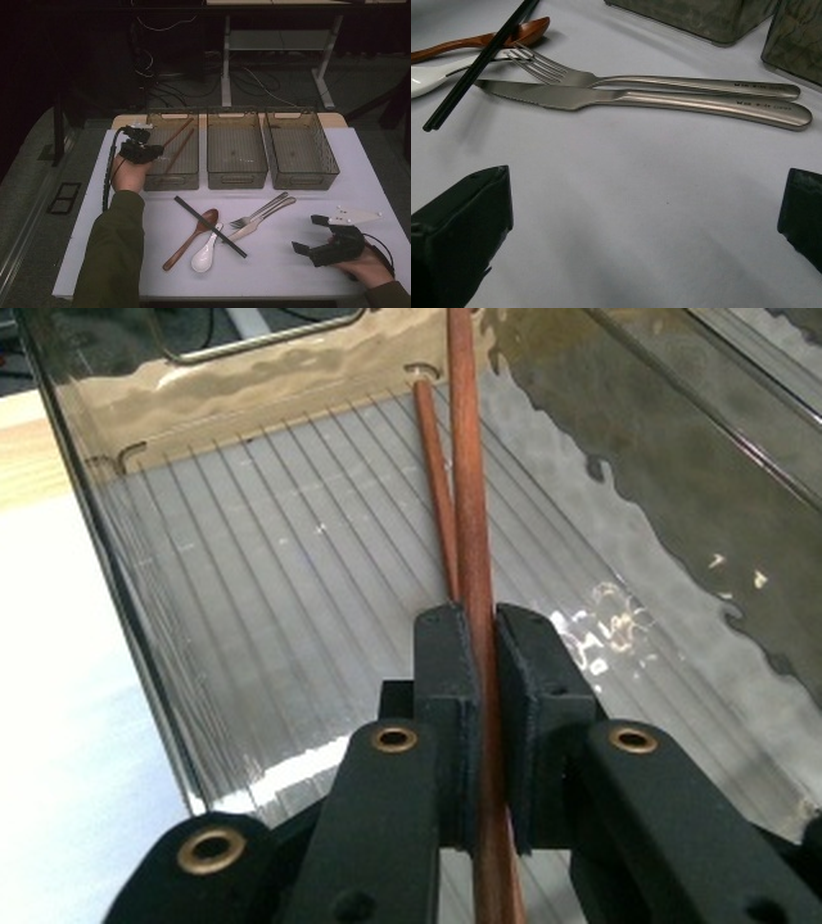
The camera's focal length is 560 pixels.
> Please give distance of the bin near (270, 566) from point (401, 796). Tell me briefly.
15.9 cm or so.
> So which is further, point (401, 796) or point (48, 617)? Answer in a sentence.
Point (48, 617) lies farther out.
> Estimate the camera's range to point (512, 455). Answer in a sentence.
I'd estimate 23.8 cm.
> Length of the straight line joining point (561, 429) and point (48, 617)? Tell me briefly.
About 19.6 cm apart.
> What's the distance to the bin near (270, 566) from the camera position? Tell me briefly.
Estimated at 20.7 cm.
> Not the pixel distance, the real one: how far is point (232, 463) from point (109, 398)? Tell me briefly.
About 4.8 cm.
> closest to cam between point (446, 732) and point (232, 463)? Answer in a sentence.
It looks like point (446, 732) is nearer.
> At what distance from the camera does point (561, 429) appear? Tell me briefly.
Somewhere near 20.8 cm.
